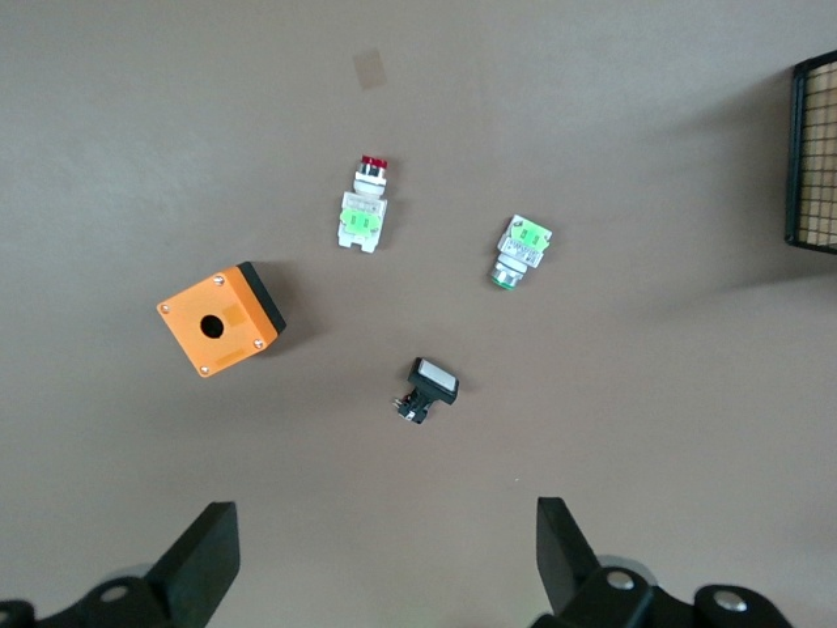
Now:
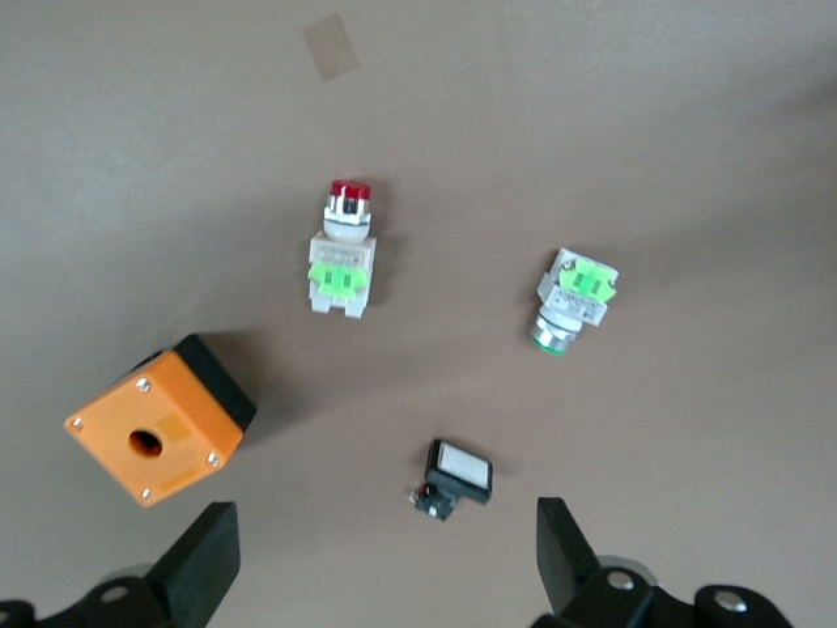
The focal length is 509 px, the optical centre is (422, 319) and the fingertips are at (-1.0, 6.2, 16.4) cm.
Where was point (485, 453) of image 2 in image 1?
[454, 370]
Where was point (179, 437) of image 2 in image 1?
[237, 323]
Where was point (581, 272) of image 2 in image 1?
[526, 229]
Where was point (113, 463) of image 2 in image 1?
[185, 341]
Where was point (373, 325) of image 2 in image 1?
[380, 263]
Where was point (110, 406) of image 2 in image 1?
[191, 296]
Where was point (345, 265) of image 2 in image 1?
[366, 211]
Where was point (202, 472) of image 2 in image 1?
[248, 352]
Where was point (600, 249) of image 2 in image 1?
[541, 219]
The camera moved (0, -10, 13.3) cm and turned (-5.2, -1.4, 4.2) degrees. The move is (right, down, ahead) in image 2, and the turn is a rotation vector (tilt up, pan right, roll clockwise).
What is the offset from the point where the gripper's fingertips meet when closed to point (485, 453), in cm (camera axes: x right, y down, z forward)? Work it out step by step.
In image 1: (454, 370)
Lens distortion: small
Without the rotation = (454, 370) rotated by (5.2, 1.4, -4.2) degrees = (468, 321)
Shift in y = 321 - 453 = -132 px
Pixels from centre = 321 - 319 = 2 px
Depth = (focal length * move down - pixels from centre * move ahead) / shift = (509 * (-10) - 2 * 13.3) / (-132) = (-5090 - 26.6) / (-132) = -5116.6 / (-132) = 38.8 cm
Right of the camera = (x - centre x) * depth / focal length = (485 - 422) * 38.8 / 509 = 4.8 cm
Down from the camera = (y - centre y) * depth / focal length = (453 - 319) * 38.8 / 509 = 10.2 cm
Offset = (right, down, depth) - fingertips = (4.8, 10.2, 38.8) - (-1.0, 6.2, 16.4) = (5.8, 4.0, 22.4) cm
Between the fingers? no
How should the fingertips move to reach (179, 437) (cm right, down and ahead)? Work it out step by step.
In image 1: (237, 323)
Lens distortion: small
Without the rotation = (237, 323) rotated by (5.2, 1.4, -4.2) degrees = (250, 290)
Shift in y = 290 - 437 = -147 px
Pixels from centre = 290 - 319 = -29 px
Depth = (focal length * move down - pixels from centre * move ahead) / shift = (509 * (-10) - (-29) * 13.3) / (-147) = (-5090 - (-385.7)) / (-147) = -4704.3 / (-147) = 32.0 cm
Right of the camera = (x - centre x) * depth / focal length = (179 - 422) * 32.0 / 509 = -15.3 cm
Down from the camera = (y - centre y) * depth / focal length = (437 - 319) * 32.0 / 509 = 7.4 cm
Offset = (right, down, depth) - fingertips = (-15.3, 7.4, 32.0) - (-1.0, 6.2, 16.4) = (-14.3, 1.2, 15.6) cm
Between the fingers? no
